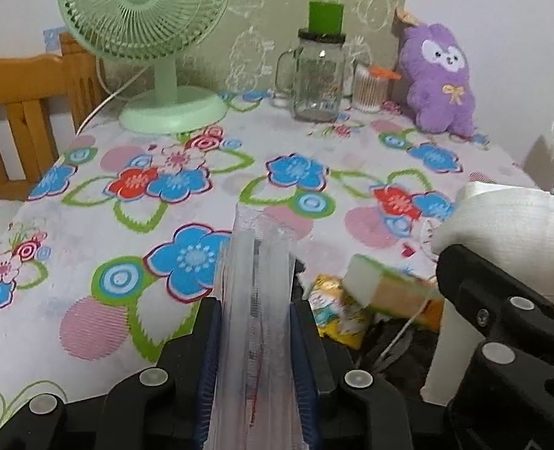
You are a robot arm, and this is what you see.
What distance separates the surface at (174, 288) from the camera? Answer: 11.0 inches.
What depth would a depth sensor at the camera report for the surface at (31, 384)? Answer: 7.6 inches.
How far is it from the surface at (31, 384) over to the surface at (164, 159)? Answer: 12.3 inches.
